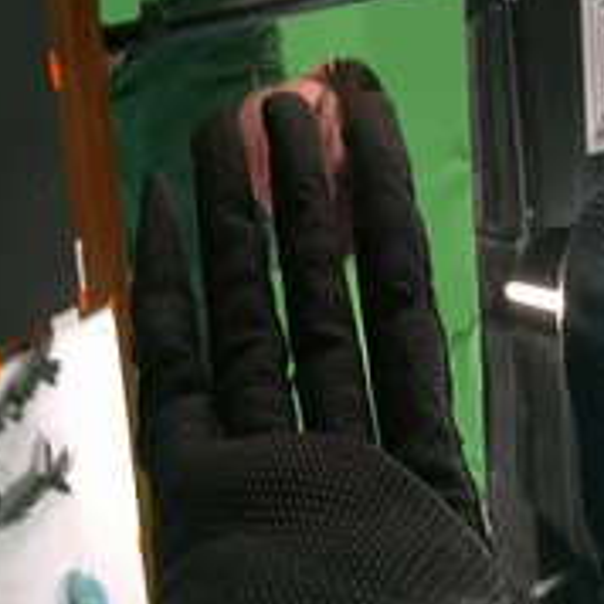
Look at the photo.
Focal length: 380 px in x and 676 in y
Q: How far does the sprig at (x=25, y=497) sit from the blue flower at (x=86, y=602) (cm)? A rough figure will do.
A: roughly 7 cm
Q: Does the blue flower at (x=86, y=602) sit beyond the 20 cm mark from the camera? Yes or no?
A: yes
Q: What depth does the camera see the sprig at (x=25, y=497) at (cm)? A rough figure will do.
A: roughly 24 cm
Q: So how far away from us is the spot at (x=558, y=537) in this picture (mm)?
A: roughly 2992 mm
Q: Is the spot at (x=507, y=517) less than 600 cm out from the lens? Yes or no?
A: yes
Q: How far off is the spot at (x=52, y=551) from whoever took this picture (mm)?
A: roughly 276 mm
